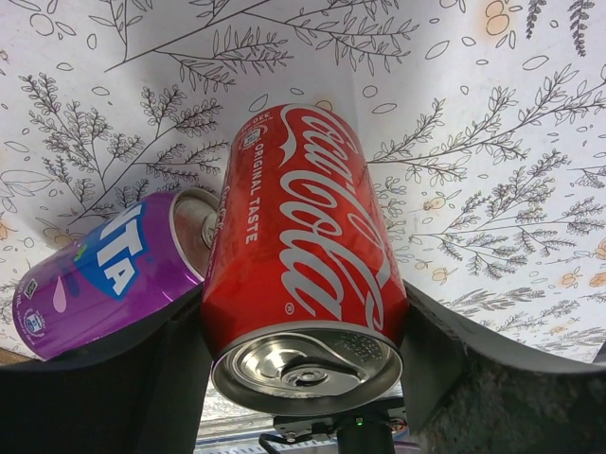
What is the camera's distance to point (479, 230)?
0.759 feet

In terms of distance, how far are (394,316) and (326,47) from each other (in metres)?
0.11

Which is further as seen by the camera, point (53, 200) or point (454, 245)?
point (454, 245)

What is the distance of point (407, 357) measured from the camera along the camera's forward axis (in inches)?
4.32

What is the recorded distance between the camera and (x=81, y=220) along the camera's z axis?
212mm

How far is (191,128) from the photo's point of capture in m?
0.17

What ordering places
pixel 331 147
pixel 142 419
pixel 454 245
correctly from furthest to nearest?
pixel 454 245, pixel 331 147, pixel 142 419

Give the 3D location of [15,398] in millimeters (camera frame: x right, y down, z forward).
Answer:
(-36, 21, 46)

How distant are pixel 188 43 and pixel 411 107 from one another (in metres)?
0.10

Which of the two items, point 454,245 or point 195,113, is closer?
point 195,113

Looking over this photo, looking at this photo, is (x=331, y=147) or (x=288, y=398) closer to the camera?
(x=288, y=398)

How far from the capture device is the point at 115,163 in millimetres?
186

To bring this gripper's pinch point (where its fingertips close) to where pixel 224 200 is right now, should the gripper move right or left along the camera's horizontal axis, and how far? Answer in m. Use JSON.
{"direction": "left", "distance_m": 0.029}

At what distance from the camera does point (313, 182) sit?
123mm

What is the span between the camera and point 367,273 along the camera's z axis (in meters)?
0.10

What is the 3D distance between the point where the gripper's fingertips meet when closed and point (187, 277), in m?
0.05

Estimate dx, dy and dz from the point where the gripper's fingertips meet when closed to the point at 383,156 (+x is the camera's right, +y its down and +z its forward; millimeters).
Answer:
(41, -57, 42)

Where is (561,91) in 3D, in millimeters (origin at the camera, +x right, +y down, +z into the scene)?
(118, -65, 170)

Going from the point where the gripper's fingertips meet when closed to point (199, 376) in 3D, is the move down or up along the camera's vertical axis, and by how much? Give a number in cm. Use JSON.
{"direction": "down", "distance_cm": 2.6}

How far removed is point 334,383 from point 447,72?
137mm

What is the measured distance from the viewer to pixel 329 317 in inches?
3.64

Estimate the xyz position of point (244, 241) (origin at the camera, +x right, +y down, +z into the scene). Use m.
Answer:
(-0.018, 0.003, 0.109)

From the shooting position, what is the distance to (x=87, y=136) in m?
0.18

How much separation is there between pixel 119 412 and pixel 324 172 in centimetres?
9.1

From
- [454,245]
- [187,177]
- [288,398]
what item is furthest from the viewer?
[454,245]

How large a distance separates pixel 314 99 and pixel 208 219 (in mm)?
79
